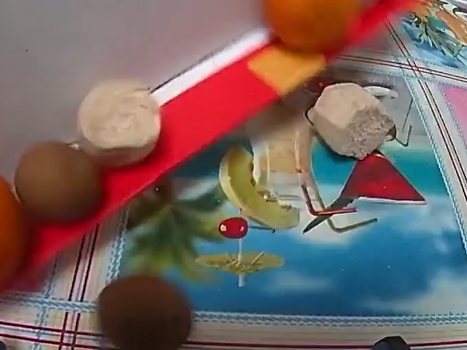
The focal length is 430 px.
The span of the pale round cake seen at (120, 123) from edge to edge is 24 mm.
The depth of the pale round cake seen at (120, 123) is 115 mm.
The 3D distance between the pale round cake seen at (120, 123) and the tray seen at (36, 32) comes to 35 mm.
